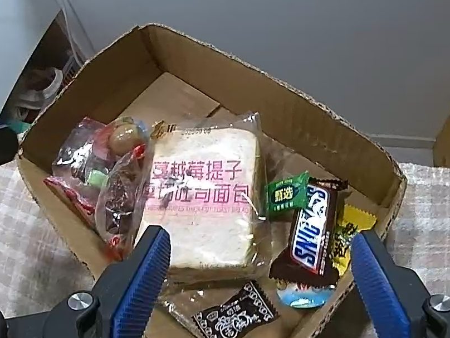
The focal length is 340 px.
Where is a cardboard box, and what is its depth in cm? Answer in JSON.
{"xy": [155, 73], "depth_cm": 32.1}
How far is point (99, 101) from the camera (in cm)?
28.8
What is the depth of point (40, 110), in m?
0.70
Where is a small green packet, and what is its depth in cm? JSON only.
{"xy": [284, 194], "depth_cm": 22.4}
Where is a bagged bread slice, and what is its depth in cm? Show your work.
Location: (204, 187)
Edges: (195, 280), (206, 128)
Size in the image = sqrt((206 - 195)**2 + (280 - 128)**2) = 152 px
Physical size ~ 10.3 cm
Distance from the camera = focal length * physical size / size in the image = 340 * 10.3 / 152 = 23.0 cm
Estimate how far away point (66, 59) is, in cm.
75.5
